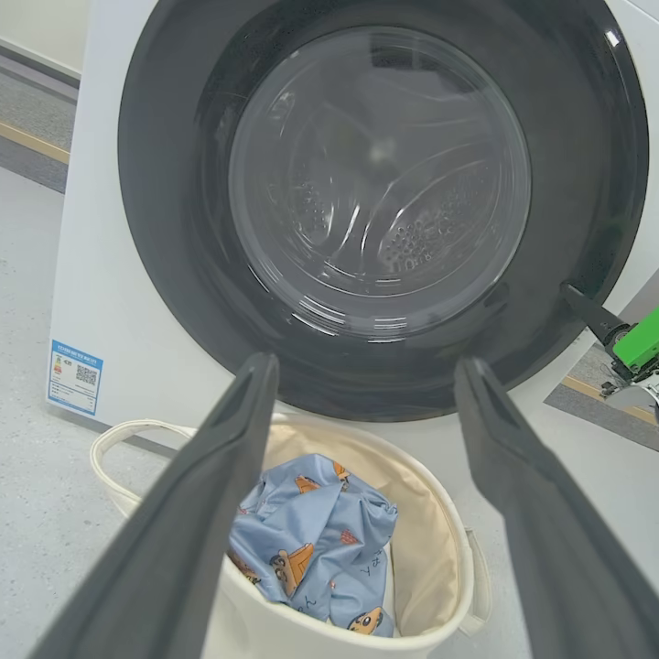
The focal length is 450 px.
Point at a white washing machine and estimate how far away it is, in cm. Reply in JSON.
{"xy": [90, 275], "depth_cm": 50.8}
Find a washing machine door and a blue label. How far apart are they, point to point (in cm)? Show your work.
Washing machine door: at (173, 256), depth ~ 45.3 cm
Blue label: at (74, 375), depth ~ 59.3 cm
Offset in the image plane ~ 24.4 cm
Depth offset = 59.3 - 45.3 = 14.0 cm
Distance = sqrt(offset in the image plane**2 + depth offset**2) = sqrt(24.4**2 + 14.0**2) = 28.1 cm
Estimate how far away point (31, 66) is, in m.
1.08
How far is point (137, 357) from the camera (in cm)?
56.7
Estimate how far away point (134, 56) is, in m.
0.36
